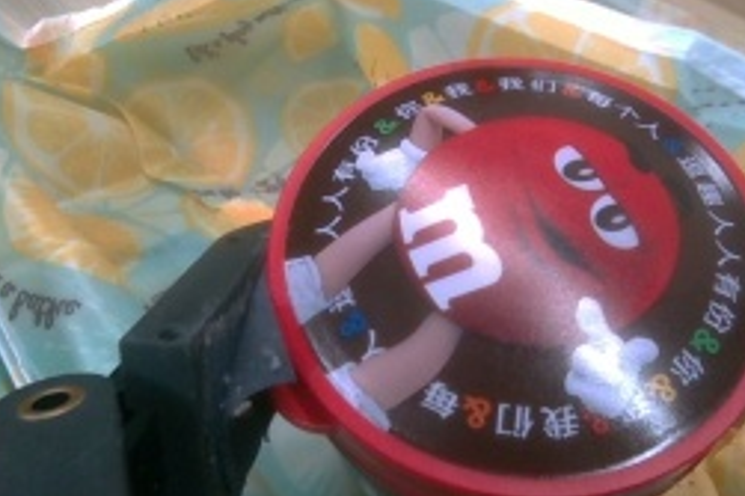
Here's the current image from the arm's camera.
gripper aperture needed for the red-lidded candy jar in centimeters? Around 6.0 centimetres
